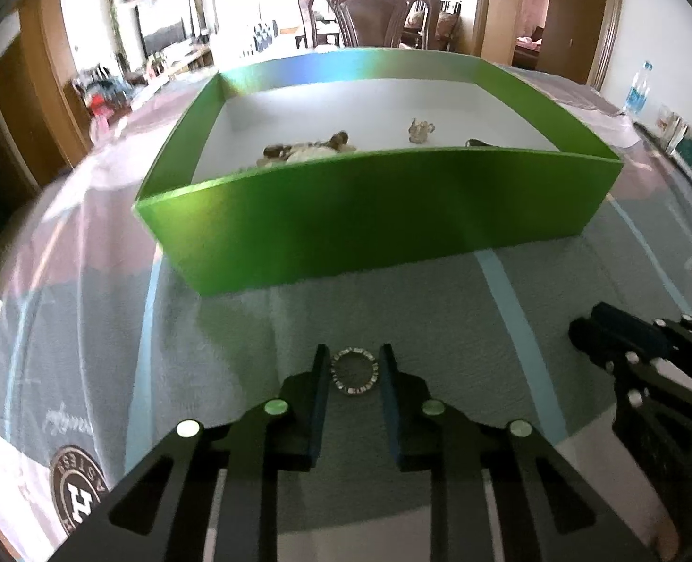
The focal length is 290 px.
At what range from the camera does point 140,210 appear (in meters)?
0.092

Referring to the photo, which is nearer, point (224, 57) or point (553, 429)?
point (553, 429)

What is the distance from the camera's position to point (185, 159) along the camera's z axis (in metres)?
0.145

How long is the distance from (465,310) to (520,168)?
0.253ft

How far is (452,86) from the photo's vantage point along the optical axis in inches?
9.74

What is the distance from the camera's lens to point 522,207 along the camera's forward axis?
134mm

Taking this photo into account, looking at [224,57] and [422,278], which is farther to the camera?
[224,57]

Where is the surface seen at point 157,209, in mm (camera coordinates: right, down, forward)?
(-74, -28, 94)

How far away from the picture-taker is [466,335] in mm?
136

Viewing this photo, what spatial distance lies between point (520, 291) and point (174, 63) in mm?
4399

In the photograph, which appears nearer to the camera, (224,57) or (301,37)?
(301,37)

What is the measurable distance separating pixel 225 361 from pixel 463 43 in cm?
258.1

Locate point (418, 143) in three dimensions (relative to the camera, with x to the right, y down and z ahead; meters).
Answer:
(0.064, -0.121, 0.230)

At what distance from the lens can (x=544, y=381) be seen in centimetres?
11.8

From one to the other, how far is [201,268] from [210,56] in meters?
5.150

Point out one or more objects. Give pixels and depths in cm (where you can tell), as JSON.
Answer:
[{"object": "sparkly silver ring-shaped bracelet", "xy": [355, 373]}, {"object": "water bottle", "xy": [638, 86]}, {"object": "green box", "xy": [376, 216], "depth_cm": 12.3}]

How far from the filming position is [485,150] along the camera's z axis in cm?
9.9

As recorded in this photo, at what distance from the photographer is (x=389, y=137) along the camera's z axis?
0.234 meters
